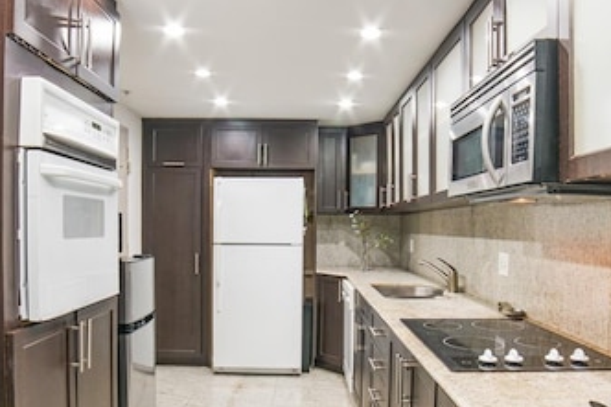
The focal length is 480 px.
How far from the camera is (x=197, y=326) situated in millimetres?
4527

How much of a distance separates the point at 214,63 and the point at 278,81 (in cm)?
55

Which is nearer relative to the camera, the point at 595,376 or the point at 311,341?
the point at 595,376

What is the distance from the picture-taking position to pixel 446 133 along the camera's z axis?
2.48 m

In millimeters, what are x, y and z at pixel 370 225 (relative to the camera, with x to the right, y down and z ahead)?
(677, 233, 4993)

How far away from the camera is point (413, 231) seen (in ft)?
14.9

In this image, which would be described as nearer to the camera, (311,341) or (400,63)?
(400,63)

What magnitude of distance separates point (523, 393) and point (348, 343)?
2.59 m

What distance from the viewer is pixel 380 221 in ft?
16.4

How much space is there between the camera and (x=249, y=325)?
438cm

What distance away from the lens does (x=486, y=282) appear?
8.80 ft

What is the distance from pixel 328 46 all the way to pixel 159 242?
104 inches

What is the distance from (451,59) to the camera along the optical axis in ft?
8.07

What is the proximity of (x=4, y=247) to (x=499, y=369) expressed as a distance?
5.00 ft

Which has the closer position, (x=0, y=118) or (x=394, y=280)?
(x=0, y=118)

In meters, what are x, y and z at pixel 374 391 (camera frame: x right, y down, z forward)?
(0.36, 0.99, 2.53)

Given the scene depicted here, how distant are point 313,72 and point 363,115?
1332 millimetres

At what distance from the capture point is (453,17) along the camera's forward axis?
2.33 meters

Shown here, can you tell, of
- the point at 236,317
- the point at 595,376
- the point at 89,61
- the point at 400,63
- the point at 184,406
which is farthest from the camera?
the point at 236,317

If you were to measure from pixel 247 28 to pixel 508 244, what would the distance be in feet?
5.64

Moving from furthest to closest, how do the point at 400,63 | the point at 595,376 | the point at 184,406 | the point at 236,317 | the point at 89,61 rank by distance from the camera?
the point at 236,317, the point at 184,406, the point at 400,63, the point at 89,61, the point at 595,376

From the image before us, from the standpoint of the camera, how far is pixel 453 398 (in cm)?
121

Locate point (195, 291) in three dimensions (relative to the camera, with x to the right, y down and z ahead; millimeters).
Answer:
(-1030, 836, 4533)
